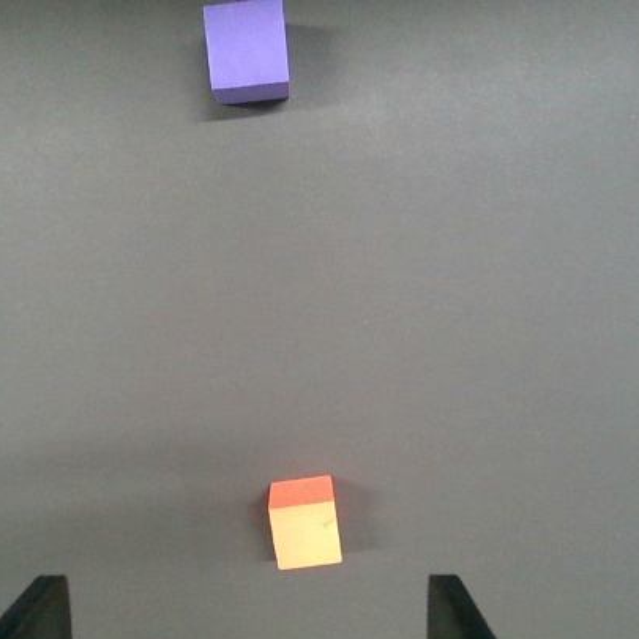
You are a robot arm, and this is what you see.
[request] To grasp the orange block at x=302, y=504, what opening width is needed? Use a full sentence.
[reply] From the image, the width of the orange block at x=302, y=504 is estimated at 58 millimetres.
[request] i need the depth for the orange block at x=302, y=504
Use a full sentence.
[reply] Looking through the camera, the orange block at x=302, y=504 is about 556 millimetres away.
